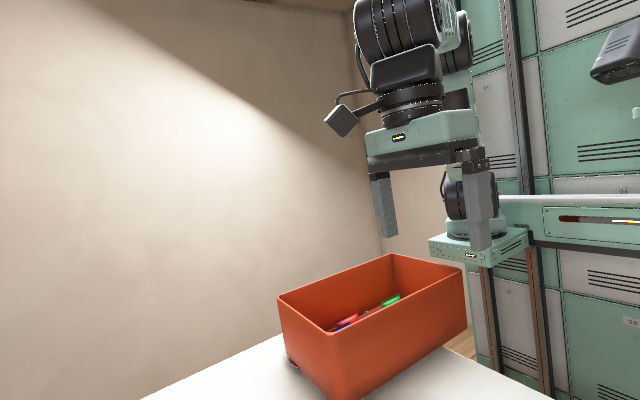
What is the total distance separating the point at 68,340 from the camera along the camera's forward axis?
156.7 centimetres

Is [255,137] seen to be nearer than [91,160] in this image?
No

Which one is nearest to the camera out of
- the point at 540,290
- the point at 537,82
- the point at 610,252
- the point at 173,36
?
the point at 610,252

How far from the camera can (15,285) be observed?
4.805 feet

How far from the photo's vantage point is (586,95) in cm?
67.7

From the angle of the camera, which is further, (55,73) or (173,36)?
(173,36)

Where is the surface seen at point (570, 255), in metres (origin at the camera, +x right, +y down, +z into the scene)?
(0.627, 0.139, 0.765)

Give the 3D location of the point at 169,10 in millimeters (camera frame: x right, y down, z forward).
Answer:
(-891, -1122, 1806)

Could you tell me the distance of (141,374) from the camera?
173.4cm

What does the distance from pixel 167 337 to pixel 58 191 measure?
988 millimetres

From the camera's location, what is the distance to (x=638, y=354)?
692 millimetres

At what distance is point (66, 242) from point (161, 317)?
639 mm

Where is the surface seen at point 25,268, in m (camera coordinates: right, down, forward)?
(-1.431, 0.333, 1.483)

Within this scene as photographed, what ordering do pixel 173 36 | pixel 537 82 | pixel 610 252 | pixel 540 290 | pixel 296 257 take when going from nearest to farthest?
1. pixel 610 252
2. pixel 537 82
3. pixel 540 290
4. pixel 173 36
5. pixel 296 257

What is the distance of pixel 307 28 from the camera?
2286 mm

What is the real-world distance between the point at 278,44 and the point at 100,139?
129.1cm

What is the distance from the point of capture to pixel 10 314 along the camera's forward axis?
1456 mm

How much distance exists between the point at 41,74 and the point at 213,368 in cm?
168.7

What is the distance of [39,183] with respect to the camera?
150.9 cm

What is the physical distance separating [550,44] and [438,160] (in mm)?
689

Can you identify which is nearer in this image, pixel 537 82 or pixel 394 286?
pixel 537 82

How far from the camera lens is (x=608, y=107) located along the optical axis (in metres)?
0.651

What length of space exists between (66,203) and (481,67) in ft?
6.323
